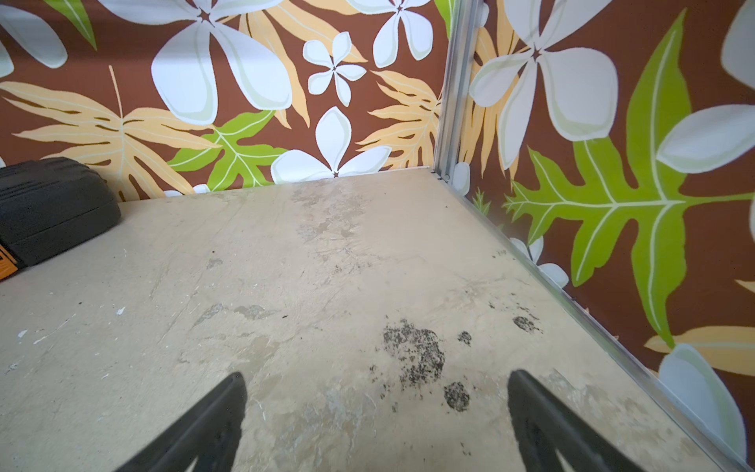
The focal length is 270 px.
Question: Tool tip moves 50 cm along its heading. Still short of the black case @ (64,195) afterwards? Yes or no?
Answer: no

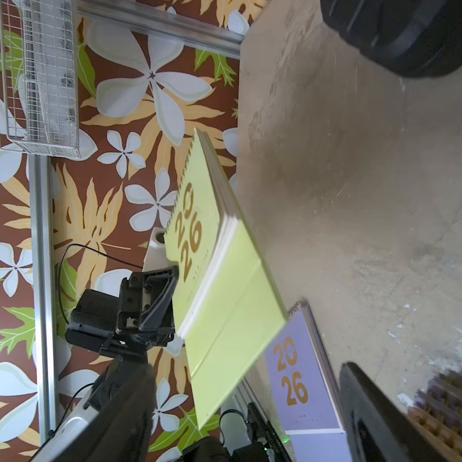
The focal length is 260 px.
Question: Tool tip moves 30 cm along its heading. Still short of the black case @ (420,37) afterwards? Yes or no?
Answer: no

